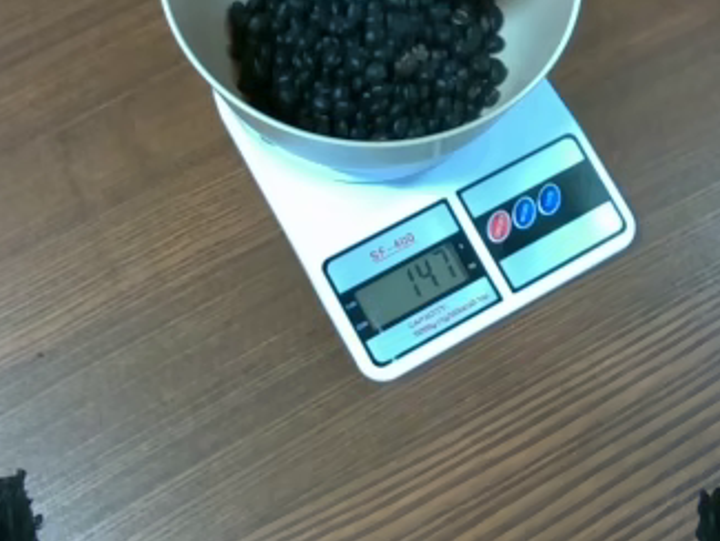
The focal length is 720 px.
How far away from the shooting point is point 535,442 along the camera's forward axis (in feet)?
1.085

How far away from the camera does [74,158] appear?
0.365 meters

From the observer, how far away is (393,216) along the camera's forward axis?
33.5 centimetres

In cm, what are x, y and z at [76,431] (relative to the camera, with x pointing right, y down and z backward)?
(-12.8, 7.3, -32.9)

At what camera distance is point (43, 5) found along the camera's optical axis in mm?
390

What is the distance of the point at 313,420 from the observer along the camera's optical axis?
0.332m

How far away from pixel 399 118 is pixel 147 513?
0.680ft

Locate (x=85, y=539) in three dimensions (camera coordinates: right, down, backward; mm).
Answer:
(-119, 117, -317)

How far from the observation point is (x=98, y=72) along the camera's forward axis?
1.243 ft

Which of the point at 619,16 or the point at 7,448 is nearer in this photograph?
the point at 7,448

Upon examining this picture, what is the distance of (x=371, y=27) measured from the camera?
318 mm

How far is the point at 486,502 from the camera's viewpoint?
1.060ft

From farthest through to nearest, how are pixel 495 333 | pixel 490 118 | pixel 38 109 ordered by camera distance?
pixel 38 109
pixel 495 333
pixel 490 118

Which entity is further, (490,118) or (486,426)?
(486,426)

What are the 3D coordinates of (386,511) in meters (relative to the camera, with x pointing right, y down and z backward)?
(0.012, 0.108, -0.322)

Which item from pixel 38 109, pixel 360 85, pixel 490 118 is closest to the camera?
pixel 490 118

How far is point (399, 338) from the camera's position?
0.326 metres

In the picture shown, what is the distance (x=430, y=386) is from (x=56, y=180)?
210 millimetres

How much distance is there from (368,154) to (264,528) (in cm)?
17.1

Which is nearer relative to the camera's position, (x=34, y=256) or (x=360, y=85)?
(x=360, y=85)

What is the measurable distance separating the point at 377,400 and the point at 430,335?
39 mm

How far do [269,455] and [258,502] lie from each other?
21 millimetres

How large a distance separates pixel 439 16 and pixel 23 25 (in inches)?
8.84
